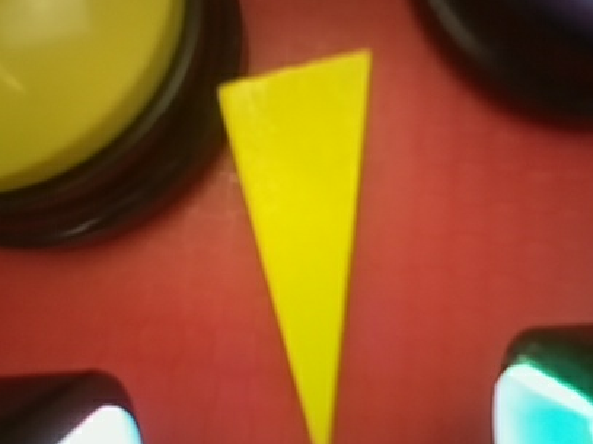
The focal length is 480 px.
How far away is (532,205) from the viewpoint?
10.6 centimetres

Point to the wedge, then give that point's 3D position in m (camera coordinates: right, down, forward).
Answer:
[303,226], at (0.001, 0.001, 0.079)

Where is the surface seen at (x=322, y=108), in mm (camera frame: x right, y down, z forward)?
(4, -19, 80)

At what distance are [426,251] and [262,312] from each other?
3.8 cm

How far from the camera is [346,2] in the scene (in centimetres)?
11.2

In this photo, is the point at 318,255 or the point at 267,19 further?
the point at 267,19

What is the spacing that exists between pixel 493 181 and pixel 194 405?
0.082m

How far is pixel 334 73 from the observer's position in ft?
0.262

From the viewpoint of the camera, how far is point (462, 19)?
100 millimetres

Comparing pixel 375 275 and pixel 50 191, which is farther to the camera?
pixel 375 275

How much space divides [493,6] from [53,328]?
0.114 metres

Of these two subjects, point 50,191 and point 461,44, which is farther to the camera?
point 461,44

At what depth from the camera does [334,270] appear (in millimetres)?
78

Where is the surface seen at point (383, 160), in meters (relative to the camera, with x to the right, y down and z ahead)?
(0.019, -0.014, 0.107)

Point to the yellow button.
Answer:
(21, 28)

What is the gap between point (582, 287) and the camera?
0.104 metres

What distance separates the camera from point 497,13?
0.308 ft

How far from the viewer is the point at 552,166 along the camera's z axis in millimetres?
107
